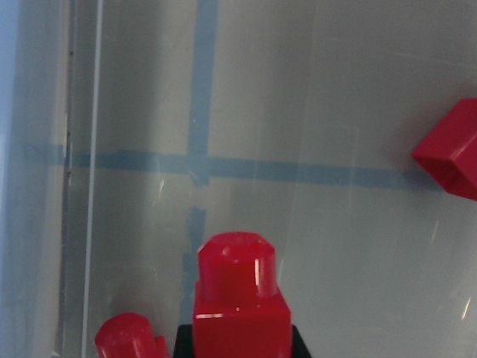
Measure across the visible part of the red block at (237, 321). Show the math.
Physical span ≈ 3.1 cm
Endpoints: (193, 321), (290, 321)
Span in the image = 290 - 193 = 97 px
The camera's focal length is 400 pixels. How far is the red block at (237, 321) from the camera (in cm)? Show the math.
Depth = focal length · physical span / span in the image = 400 · 3.1 / 97 = 12.8 cm
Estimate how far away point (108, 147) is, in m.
0.188
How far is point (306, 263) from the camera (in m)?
0.209
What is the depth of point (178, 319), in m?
0.209
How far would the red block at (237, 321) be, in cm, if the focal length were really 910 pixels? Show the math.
Depth = focal length · physical span / span in the image = 910 · 3.1 / 97 = 29.1 cm
